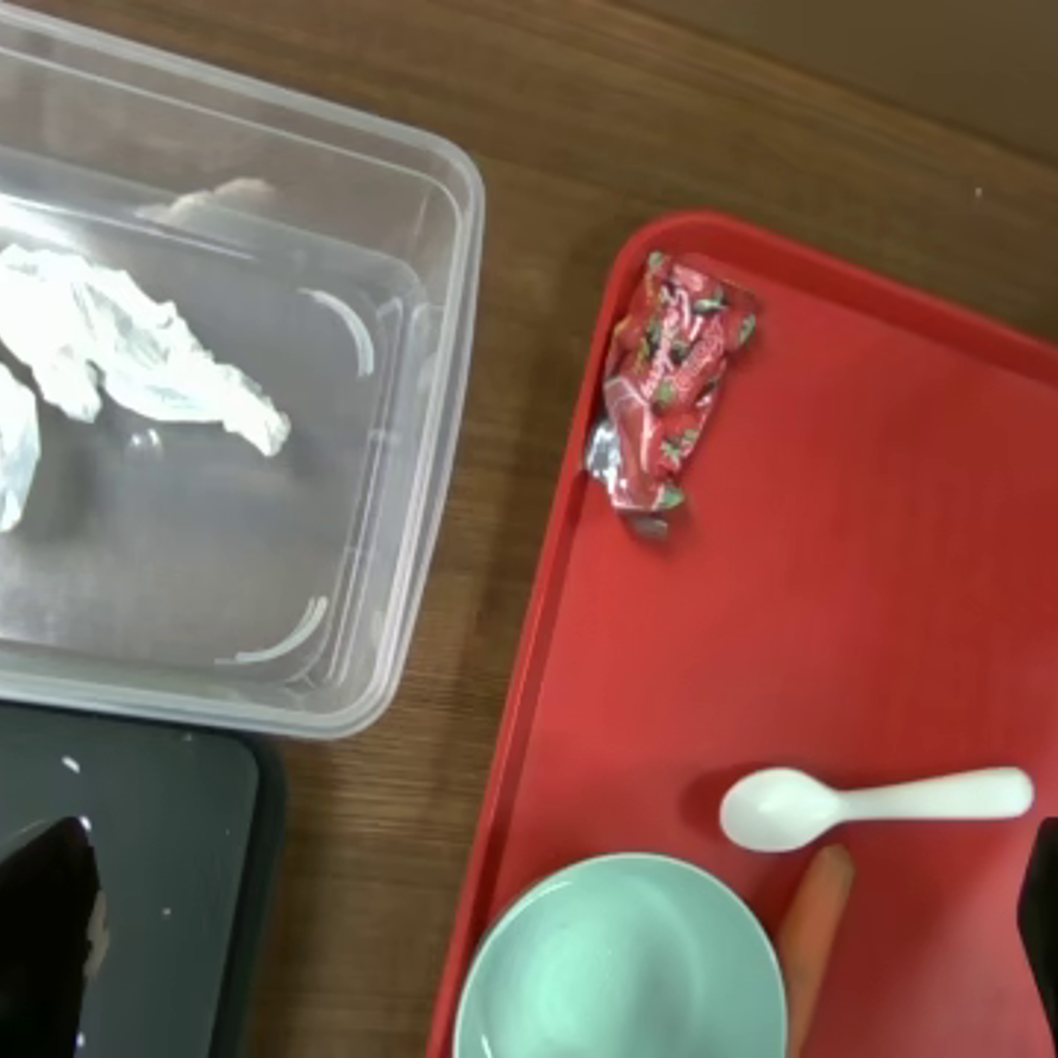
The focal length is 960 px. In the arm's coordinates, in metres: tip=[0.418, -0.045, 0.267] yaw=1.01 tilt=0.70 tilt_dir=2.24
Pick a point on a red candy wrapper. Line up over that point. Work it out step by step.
Red candy wrapper: at (671, 386)
Spot straight below the gripper: (360, 754)
Error right in the picture ~ 0.120 m
Error up in the picture ~ 0.152 m
Picture right, in the arm's axes = (cos(yaw), sin(yaw)) = (cos(1.01), sin(1.01)) = (0.532, 0.847)
Picture up, in the arm's axes = (-sin(yaw), cos(yaw)) = (-0.847, 0.532)
Move = error right * picture right + error up * picture up = 0.120 * (0.532, 0.847) + 0.152 * (-0.847, 0.532) = (-0.065, 0.183) m
Target = tip + move = (0.418, -0.045) + (-0.065, 0.183) = (0.353, 0.138) m
Distance to move = sqrt((-0.065)**2 + 0.183**2) = 0.194 m
Lined up to begin with (within 0.02 m)? 0.194 >= 0.02, so no
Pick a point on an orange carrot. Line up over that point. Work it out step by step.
Orange carrot: at (809, 912)
Spot straight below the gripper: (360, 754)
Error right in the picture ~ 0.176 m
Error up in the picture ~ -0.061 m
Picture right, in the arm's axes = (cos(yaw), sin(yaw)) = (cos(1.01), sin(1.01)) = (0.532, 0.847)
Picture up, in the arm's axes = (-sin(yaw), cos(yaw)) = (-0.847, 0.532)
Move = error right * picture right + error up * picture up = 0.176 * (0.532, 0.847) + (-0.061) * (-0.847, 0.532) = (0.145, 0.117) m
Target = tip + move = (0.418, -0.045) + (0.145, 0.117) = (0.563, 0.072) m
Distance to move = sqrt(0.145**2 + 0.117**2) = 0.186 m
Lined up to begin with (within 0.02 m)? 0.186 >= 0.02, so no
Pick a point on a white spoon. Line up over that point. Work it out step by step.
White spoon: at (877, 800)
Spot straight below the gripper: (360, 754)
Error right in the picture ~ 0.213 m
Error up in the picture ~ -0.019 m
Picture right, in the arm's axes = (cos(yaw), sin(yaw)) = (cos(1.01), sin(1.01)) = (0.532, 0.847)
Picture up, in the arm's axes = (-sin(yaw), cos(yaw)) = (-0.847, 0.532)
Move = error right * picture right + error up * picture up = 0.213 * (0.532, 0.847) + (-0.019) * (-0.847, 0.532) = (0.129, 0.170) m
Target = tip + move = (0.418, -0.045) + (0.129, 0.170) = (0.547, 0.125) m
Distance to move = sqrt(0.129**2 + 0.170**2) = 0.213 m
Lined up to begin with (within 0.02 m)? 0.213 >= 0.02, so no
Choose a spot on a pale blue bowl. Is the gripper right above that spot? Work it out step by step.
Pale blue bowl: at (612, 965)
Spot straight below the gripper: (360, 754)
Error right in the picture ~ 0.095 m
Error up in the picture ~ -0.076 m
Picture right, in the arm's axes = (cos(yaw), sin(yaw)) = (cos(1.01), sin(1.01)) = (0.532, 0.847)
Picture up, in the arm's axes = (-sin(yaw), cos(yaw)) = (-0.847, 0.532)
Move = error right * picture right + error up * picture up = 0.095 * (0.532, 0.847) + (-0.076) * (-0.847, 0.532) = (0.115, 0.040) m
Target = tip + move = (0.418, -0.045) + (0.115, 0.040) = (0.533, -0.005) m
Distance to move = sqrt(0.115**2 + 0.040**2) = 0.122 m
Lined up (within 0.02 m)? 0.122 >= 0.02, so no
